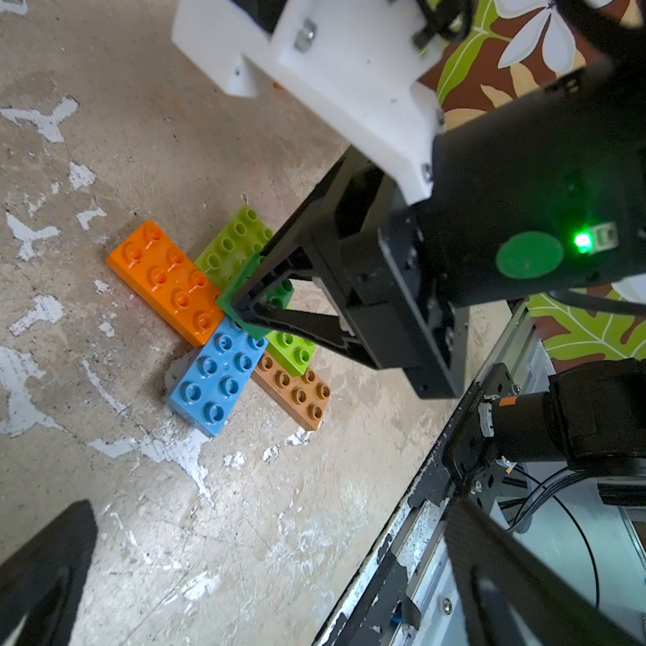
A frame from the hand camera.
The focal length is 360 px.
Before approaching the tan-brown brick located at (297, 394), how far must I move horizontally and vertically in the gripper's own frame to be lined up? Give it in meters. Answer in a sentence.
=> It's 0.015 m right and 0.059 m down in the gripper's frame.
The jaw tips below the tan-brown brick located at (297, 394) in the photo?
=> Yes.
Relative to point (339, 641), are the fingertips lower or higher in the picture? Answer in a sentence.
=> The fingertips are higher in the picture.
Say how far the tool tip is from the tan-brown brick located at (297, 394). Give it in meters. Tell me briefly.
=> It measures 0.140 m.
